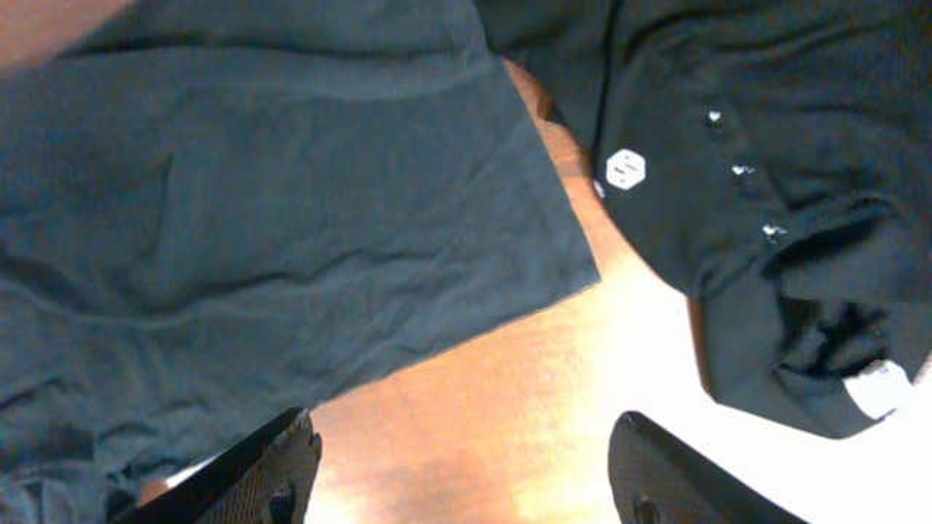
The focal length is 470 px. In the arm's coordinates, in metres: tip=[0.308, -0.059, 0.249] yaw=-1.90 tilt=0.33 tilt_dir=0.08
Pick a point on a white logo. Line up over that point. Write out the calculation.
White logo: pixel (626, 173)
Spot straight below the gripper: (510, 264)
Gap right in the picture ≈ 0.075 m
Gap up in the picture ≈ 0.065 m
Picture right, in the arm's axes = (cos(yaw), sin(yaw)) = (cos(-1.90), sin(-1.90)) = (-0.323, -0.946)
Picture up, in the arm's axes = (-sin(yaw), cos(yaw)) = (0.946, -0.323)
Move = gap right × picture right + gap up × picture up = 0.075 × (-0.323, -0.946) + 0.065 × (0.946, -0.323) = (0.037, -0.092) m
Goal = tip + move = (0.308, -0.059) + (0.037, -0.092) = (0.345, -0.151) m
Length of the move = √(0.037² + (-0.092)²) = 0.099 m
Lined up already (within 0.02 m)? 0.099 ≥ 0.02, so no
